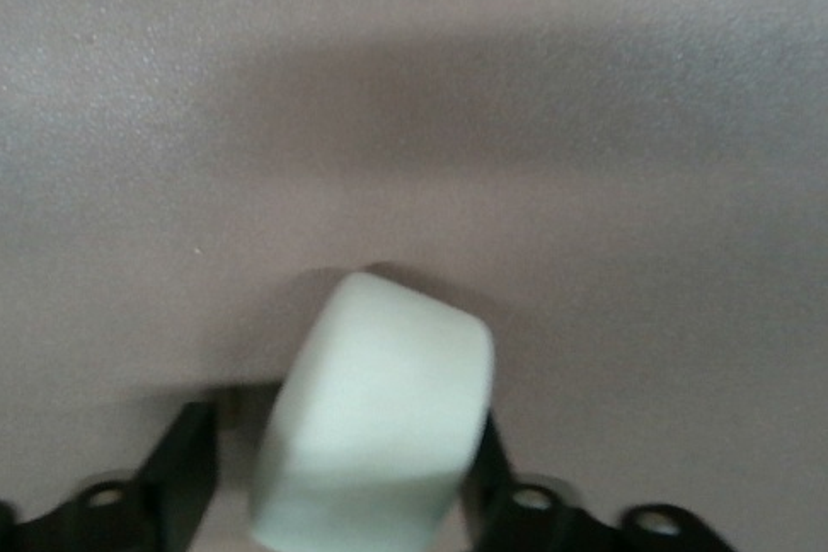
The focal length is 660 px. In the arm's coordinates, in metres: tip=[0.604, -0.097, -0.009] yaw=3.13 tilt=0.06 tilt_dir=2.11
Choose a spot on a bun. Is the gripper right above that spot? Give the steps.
Bun: pixel (372, 428)
Going straight down, the gripper lands at: (335, 461)
Gap right in the image: about 0.009 m
Gap up in the image: about 0.028 m
Image right, in the arm's axes = (cos(yaw), sin(yaw)) = (cos(3.13), sin(3.13)) = (-1.000, 0.012)
Image up, in the arm's axes = (-sin(yaw), cos(yaw)) = (-0.012, -1.000)
Move = gap right * image right + gap up * image up = 0.009 * (-1.000, 0.012) + 0.028 * (-0.012, -1.000) = (-0.009, -0.028) m
Goal = tip + move = (0.604, -0.097) + (-0.009, -0.028) = (0.595, -0.125) m
Length of the move = sqrt((-0.009)^2 + (-0.028)^2) = 0.029 m
Lined up (within 0.02 m)? 0.029 >= 0.02, so no
